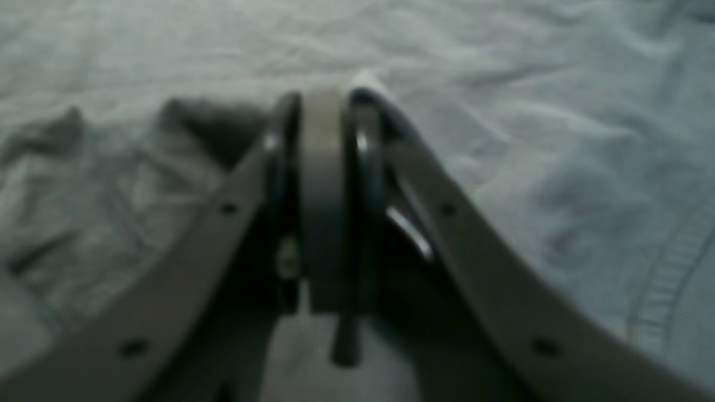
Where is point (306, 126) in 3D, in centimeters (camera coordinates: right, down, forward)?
(-1.0, -1.4, 9.8)

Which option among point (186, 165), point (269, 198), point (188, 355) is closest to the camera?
point (188, 355)

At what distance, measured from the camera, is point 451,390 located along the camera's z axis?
0.246 feet

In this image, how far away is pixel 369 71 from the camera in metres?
0.20

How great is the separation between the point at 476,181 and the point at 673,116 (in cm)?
8.3

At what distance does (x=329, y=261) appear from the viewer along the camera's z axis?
95mm

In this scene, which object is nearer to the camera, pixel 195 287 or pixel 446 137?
pixel 195 287

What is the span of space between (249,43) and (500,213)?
0.11 metres

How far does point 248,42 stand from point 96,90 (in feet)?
0.19

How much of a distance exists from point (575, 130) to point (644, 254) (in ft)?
0.16

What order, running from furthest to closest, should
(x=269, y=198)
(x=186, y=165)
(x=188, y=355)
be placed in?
(x=186, y=165)
(x=269, y=198)
(x=188, y=355)

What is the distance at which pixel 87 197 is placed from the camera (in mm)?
165

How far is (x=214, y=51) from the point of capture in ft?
0.64

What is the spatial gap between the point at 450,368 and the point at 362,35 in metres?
0.16

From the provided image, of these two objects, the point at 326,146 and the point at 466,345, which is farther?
the point at 326,146

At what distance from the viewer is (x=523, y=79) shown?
0.20 m

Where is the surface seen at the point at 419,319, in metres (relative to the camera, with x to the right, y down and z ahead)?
(0.010, 0.018, 0.084)

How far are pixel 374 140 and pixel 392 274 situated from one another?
24 mm

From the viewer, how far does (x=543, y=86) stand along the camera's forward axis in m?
0.20

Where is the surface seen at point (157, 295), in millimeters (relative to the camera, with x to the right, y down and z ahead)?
(-25, 12, 66)

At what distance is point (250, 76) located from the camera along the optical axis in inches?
7.63

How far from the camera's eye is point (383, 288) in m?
0.10

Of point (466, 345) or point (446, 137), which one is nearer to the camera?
point (466, 345)
